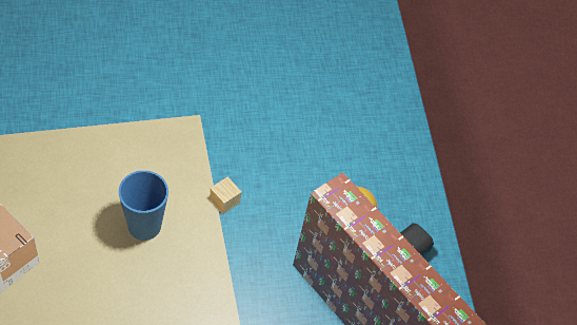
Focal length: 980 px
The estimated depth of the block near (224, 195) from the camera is 1.40 meters.
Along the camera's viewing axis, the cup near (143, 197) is 1.38 meters out.
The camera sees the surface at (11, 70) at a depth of 1.52 meters.
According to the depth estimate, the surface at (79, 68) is 1.54 meters from the camera.
